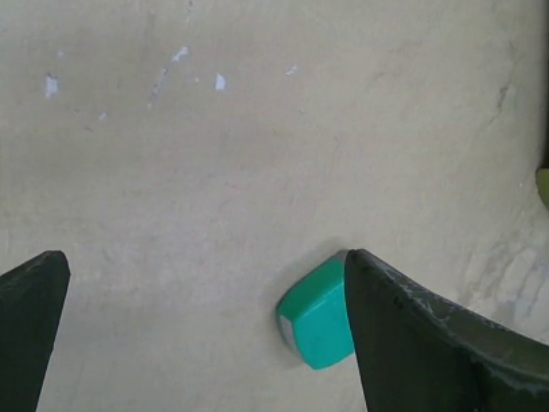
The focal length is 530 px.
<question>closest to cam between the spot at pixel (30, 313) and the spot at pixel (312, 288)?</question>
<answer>spot at pixel (30, 313)</answer>
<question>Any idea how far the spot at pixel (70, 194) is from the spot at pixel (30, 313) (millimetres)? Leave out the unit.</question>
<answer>94</answer>
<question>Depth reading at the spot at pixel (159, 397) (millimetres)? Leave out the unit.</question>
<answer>245</answer>
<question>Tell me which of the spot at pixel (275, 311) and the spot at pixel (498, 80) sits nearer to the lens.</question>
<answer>spot at pixel (275, 311)</answer>
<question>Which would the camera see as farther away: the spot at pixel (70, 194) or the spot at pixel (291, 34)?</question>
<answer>spot at pixel (291, 34)</answer>
